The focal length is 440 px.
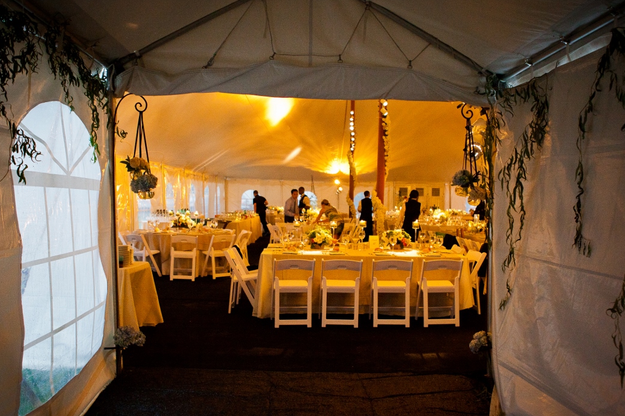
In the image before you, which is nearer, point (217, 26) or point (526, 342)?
point (526, 342)

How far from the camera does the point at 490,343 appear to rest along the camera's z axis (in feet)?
11.6

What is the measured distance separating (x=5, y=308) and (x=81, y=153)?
4.10 ft

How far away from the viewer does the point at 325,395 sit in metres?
3.34

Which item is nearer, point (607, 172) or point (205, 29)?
point (607, 172)

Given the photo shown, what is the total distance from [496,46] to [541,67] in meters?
0.31

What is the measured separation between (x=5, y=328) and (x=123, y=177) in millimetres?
7892

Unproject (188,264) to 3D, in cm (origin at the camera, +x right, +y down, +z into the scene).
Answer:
(-234, 106, 823)

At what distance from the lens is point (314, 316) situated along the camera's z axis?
560cm

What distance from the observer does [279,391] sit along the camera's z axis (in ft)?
11.1

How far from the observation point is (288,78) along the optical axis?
344cm

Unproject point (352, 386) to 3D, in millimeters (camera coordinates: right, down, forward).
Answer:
(326, 1440, 3525)

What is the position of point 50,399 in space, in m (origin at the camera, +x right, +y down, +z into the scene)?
(-1.55, 1.14, 2.57)

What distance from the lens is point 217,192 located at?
58.9 ft

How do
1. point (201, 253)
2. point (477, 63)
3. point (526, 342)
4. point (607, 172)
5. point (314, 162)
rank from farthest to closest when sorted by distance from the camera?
point (314, 162), point (201, 253), point (477, 63), point (526, 342), point (607, 172)

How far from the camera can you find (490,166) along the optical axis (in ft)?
10.7

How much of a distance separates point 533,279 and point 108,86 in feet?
10.8

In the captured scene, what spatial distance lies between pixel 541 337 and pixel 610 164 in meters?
1.04

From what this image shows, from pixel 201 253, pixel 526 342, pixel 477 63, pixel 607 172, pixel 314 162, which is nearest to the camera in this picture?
pixel 607 172

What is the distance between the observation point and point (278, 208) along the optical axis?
16.5 m

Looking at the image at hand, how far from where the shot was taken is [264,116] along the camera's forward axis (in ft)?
38.1

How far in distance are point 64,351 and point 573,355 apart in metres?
2.96
